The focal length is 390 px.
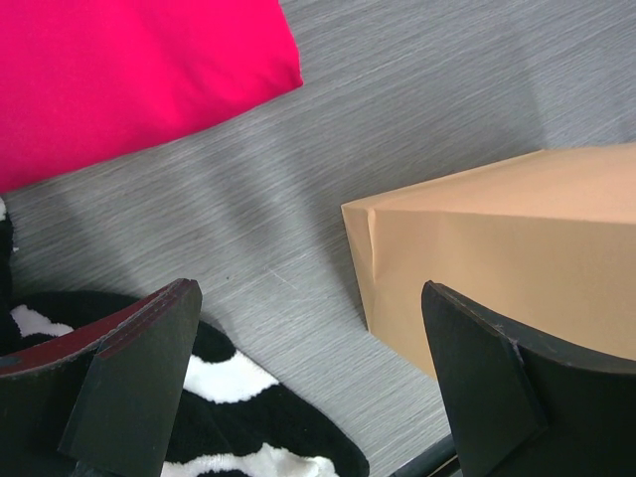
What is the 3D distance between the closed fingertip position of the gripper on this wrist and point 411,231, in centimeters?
8.5

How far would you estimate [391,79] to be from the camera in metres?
0.310

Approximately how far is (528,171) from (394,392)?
216 millimetres

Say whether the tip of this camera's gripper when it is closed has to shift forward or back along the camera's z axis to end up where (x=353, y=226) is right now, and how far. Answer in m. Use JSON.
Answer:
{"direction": "forward", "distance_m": 0.143}

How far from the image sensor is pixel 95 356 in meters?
0.079

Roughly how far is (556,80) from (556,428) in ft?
1.269

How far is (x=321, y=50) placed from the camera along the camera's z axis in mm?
291

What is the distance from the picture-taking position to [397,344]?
27.6 cm

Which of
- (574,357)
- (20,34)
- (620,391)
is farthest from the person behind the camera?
(20,34)

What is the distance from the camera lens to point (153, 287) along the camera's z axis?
0.904 ft

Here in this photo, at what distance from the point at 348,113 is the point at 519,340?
24.9cm

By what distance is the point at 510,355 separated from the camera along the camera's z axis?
0.083m

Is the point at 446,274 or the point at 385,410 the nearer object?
the point at 446,274

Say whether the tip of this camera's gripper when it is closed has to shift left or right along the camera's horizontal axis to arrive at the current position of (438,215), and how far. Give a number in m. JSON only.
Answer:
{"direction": "right", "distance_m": 0.059}

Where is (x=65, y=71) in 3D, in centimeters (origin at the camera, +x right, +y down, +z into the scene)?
(-14.8, -9.9, 22.6)

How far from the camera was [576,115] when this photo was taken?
371 millimetres

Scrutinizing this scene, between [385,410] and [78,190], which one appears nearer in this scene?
[78,190]

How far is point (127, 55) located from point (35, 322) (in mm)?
165

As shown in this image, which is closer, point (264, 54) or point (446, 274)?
point (446, 274)

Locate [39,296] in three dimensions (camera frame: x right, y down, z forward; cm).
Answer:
(-17.4, 3.5, 24.0)

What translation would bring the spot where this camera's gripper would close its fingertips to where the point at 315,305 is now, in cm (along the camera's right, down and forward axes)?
(0.1, 3.4, 16.5)

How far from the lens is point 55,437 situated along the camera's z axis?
67 millimetres

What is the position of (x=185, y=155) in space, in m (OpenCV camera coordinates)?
(-0.093, -0.059, 0.271)

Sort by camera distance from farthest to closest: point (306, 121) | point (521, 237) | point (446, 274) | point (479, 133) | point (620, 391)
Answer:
point (479, 133) → point (306, 121) → point (446, 274) → point (521, 237) → point (620, 391)

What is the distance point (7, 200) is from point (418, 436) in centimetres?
37.5

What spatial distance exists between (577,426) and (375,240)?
0.199 m

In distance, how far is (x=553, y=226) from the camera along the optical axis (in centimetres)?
12.4
